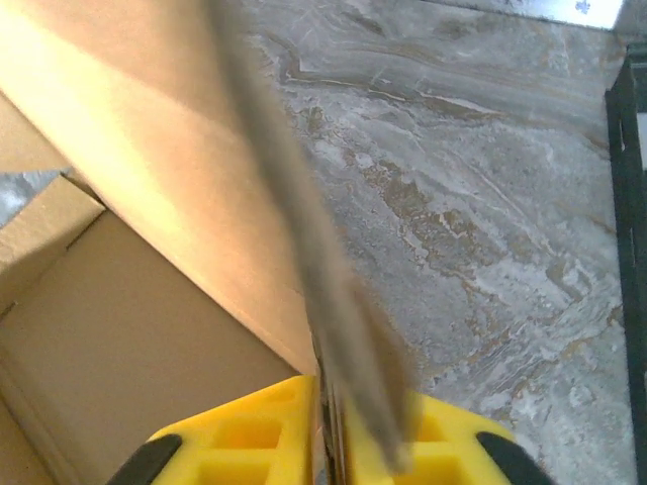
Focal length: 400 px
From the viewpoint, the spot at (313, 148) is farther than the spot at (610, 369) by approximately one hundred twenty-five millimetres.
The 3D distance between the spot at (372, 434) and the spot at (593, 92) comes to three hundred thirty-four millimetres.
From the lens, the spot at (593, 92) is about two hundred ninety-three millimetres away.
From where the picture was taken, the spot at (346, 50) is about three hundred eighty-four millimetres away.
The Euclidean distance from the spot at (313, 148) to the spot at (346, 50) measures one hundred twenty-one millimetres.
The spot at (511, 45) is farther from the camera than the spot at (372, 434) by two hundred seventy millimetres.
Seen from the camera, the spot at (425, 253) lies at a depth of two hundred seventy-one millimetres.
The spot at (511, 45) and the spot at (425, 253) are two hundred eight millimetres apart.
